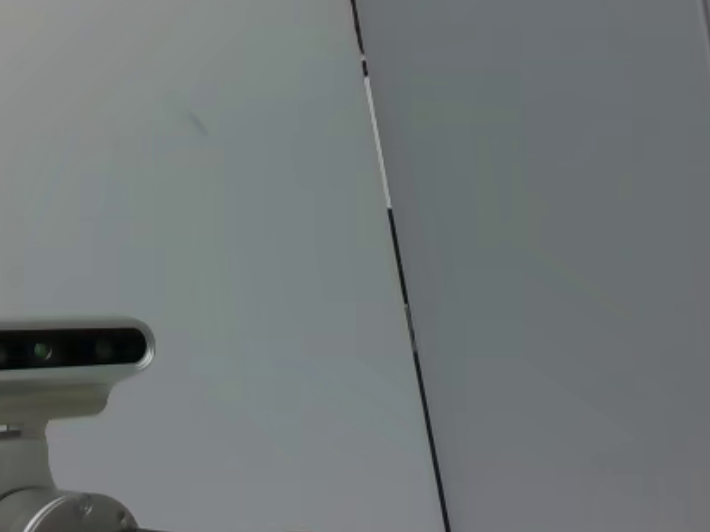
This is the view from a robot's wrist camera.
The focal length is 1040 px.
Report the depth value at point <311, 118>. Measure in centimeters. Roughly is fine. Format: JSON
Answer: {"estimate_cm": 94}
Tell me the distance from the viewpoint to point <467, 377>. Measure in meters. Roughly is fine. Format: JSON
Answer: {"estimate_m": 0.91}
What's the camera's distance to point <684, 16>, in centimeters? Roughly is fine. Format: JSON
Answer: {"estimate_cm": 62}
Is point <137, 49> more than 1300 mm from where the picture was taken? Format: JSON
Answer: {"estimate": false}
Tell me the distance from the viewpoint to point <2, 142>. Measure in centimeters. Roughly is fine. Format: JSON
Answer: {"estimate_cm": 83}
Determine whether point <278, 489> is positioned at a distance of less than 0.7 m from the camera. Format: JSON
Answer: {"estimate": false}
